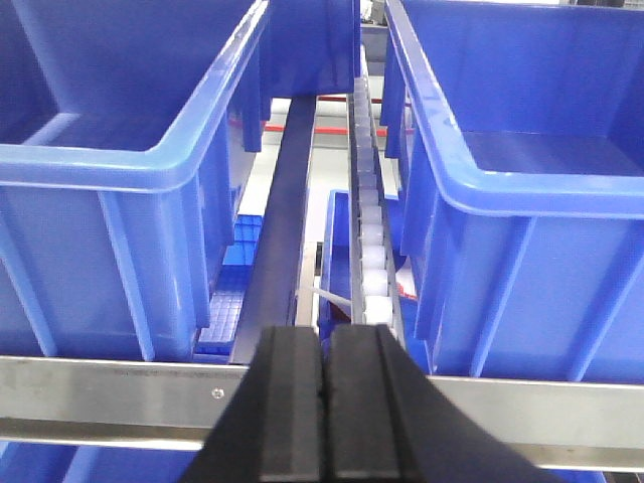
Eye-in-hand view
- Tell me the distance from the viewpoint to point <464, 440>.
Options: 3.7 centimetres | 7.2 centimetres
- 7.2 centimetres
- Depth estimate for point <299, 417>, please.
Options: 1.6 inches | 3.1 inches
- 3.1 inches
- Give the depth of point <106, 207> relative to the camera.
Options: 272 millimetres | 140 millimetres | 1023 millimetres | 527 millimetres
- 272 millimetres
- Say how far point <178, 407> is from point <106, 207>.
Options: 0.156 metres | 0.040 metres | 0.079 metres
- 0.156 metres
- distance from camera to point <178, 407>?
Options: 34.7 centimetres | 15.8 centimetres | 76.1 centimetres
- 34.7 centimetres
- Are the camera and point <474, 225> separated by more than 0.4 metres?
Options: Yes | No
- No
